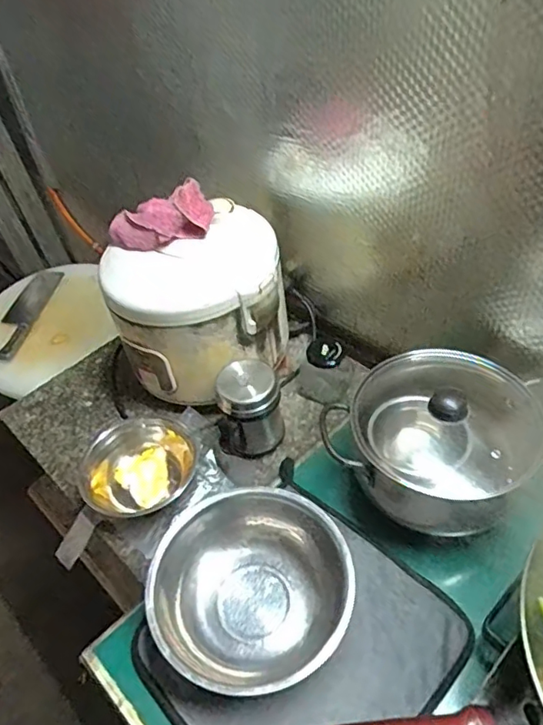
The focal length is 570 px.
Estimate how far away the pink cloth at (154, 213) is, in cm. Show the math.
Endpoints: (112, 244), (206, 198)
True size ~ 14.3 cm
Size in the image = sqrt((206 - 112)**2 + (244 - 198)**2) = 105 px
Distance from the camera = focal length * true size / size in the image = 570 * 14.3 / 105 = 77.6 cm
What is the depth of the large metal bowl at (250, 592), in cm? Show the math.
Endpoints: (145, 592), (355, 592)
True size ~ 22.9 cm
Size in the image = 355 - 145 = 210 px
Distance from the camera = focal length * true size / size in the image = 570 * 22.9 / 210 = 62.2 cm
